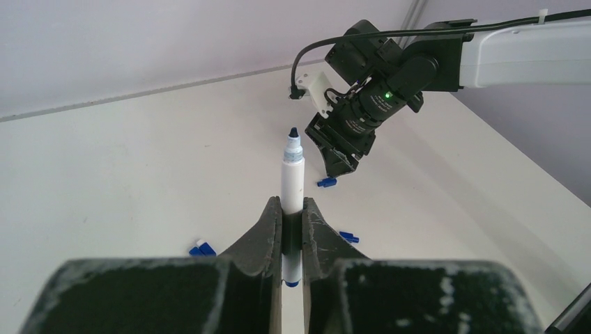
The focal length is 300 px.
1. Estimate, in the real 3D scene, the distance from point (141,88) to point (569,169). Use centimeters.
roughly 97.2 cm
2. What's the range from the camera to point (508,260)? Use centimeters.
I'd say 50.6 cm.
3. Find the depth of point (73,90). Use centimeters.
Maybe 56.4 cm.
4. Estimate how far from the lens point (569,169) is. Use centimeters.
68.0 cm or so.
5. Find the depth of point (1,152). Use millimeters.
Approximately 478 mm.
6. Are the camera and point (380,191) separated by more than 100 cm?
no
